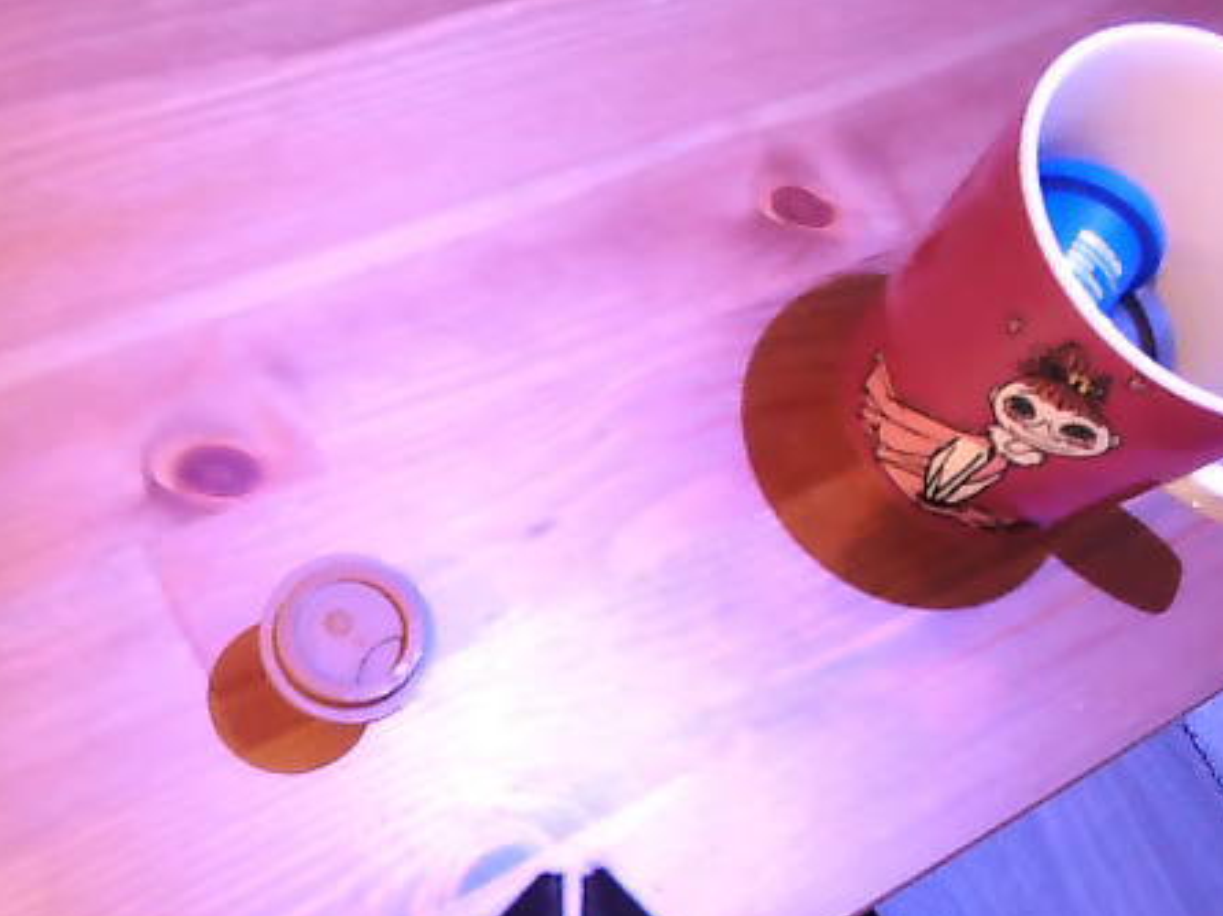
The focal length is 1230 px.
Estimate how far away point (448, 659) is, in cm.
25.7
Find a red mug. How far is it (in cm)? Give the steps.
Position in the image: (1010, 407)
Edges: (1120, 28), (1120, 500)
Apparent size = 500 - 28 = 472 px
Real size: about 8.9 cm
Depth = focal length * real size / apparent size = 1230 * 8.9 / 472 = 23.2 cm
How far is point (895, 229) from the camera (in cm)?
31.3
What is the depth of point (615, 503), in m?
0.28
